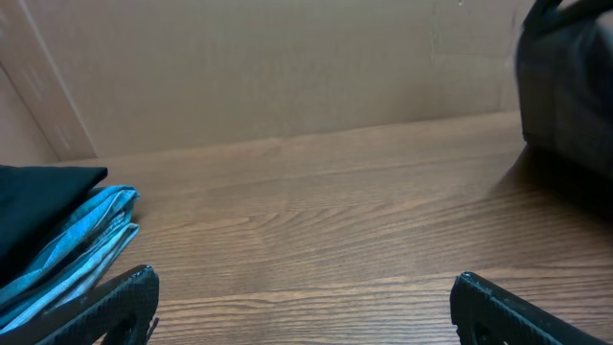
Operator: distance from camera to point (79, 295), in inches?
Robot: Estimated at 12.2 in.
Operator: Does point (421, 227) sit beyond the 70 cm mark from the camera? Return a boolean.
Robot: false
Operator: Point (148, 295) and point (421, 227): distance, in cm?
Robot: roughly 31.6 cm
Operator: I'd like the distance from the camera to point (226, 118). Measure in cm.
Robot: About 59.8 cm from the camera.
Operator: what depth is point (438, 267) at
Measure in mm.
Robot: Close to 300 mm.
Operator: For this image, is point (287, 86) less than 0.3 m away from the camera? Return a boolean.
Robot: false
